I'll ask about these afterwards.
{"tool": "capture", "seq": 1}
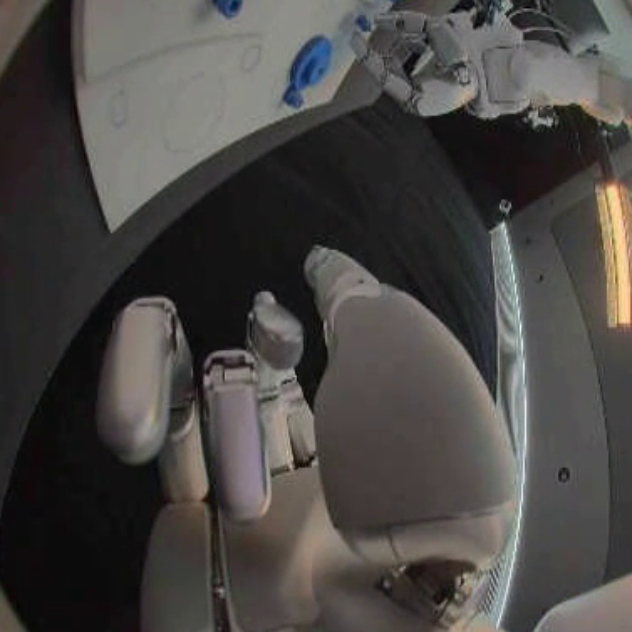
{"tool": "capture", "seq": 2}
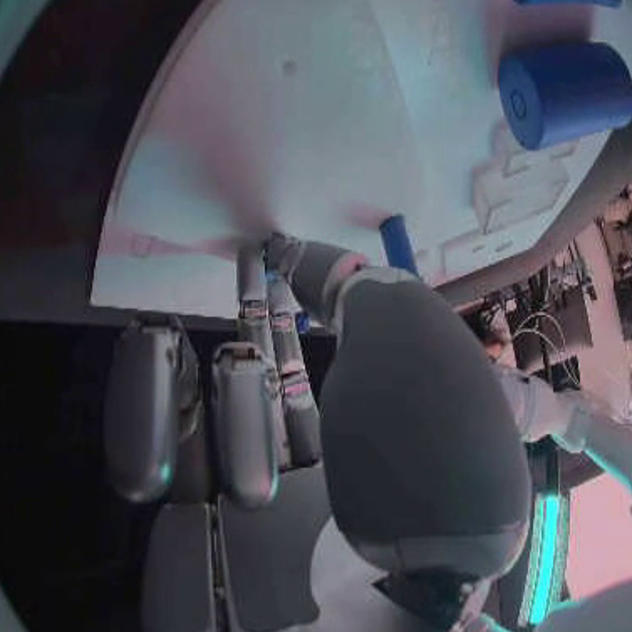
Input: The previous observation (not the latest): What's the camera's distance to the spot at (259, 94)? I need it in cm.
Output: 19.5
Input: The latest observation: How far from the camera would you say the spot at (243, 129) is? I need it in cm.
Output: 7.1
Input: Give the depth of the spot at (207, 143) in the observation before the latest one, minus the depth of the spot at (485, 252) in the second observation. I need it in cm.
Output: -3.5
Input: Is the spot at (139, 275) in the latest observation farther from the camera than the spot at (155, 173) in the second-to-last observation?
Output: No.
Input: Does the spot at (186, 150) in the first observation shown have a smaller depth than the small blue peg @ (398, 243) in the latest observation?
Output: No.
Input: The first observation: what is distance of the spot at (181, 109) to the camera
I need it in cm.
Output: 13.1
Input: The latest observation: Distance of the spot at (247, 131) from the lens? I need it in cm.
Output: 7.2
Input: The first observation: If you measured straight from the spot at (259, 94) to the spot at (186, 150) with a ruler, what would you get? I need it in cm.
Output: 9.0
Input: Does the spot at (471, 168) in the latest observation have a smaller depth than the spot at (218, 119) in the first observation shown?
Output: Yes.
